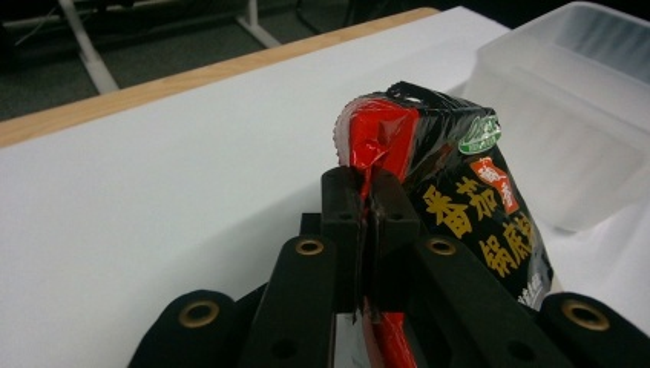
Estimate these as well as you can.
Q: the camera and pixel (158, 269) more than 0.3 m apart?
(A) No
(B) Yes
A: (A) No
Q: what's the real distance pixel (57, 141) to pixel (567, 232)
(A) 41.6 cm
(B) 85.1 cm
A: (A) 41.6 cm
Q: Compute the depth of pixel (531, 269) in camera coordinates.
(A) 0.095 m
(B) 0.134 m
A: (B) 0.134 m
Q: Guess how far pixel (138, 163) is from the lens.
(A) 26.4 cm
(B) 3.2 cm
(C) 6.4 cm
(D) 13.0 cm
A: (A) 26.4 cm
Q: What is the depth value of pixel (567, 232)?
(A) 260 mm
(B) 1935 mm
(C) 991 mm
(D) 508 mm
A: (A) 260 mm
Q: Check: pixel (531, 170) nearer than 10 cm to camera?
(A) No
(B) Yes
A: (A) No
